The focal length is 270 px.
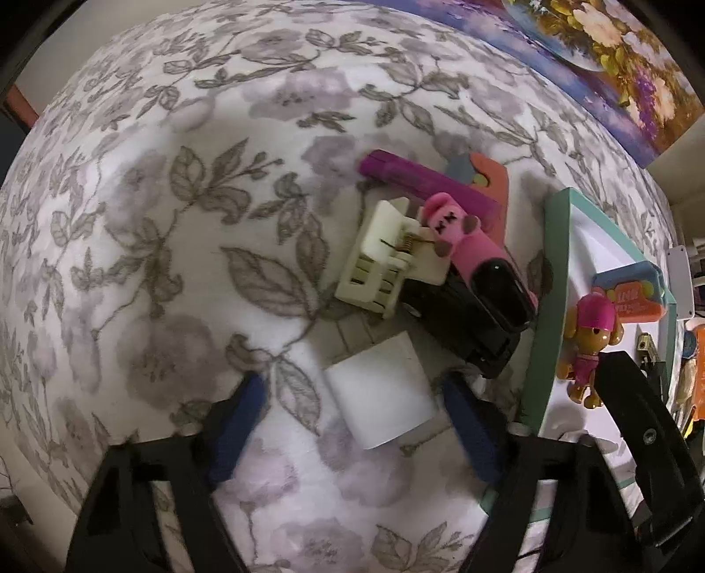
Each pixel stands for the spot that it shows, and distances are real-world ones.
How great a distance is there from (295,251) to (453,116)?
0.510ft

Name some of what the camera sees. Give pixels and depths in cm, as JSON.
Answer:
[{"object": "purple tube", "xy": [410, 176], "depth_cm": 12.9}, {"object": "cream clip", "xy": [384, 260], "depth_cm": 9.6}, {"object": "pink watch", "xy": [476, 260], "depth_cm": 8.0}, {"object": "white block", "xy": [379, 392], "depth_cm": 10.7}]

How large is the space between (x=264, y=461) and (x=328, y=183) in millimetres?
156

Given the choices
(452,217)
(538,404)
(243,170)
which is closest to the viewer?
(452,217)

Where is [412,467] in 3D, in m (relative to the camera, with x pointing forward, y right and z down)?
(0.129, 0.034, 0.092)

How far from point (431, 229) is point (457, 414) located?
0.239 ft

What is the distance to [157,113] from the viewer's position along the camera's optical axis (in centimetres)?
13.5

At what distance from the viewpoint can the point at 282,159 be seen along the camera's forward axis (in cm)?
14.0

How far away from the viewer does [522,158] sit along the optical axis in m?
0.159

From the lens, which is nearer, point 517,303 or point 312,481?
point 517,303

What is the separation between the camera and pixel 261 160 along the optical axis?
5.48 inches

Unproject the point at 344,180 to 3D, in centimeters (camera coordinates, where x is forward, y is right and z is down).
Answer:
(14.2, -0.4, -6.9)

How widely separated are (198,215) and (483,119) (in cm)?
21.8

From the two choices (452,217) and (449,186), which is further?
(449,186)

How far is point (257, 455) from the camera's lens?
12.1cm

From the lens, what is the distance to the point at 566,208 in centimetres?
12.7

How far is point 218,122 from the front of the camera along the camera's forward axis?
138 mm

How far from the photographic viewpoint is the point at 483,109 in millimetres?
163
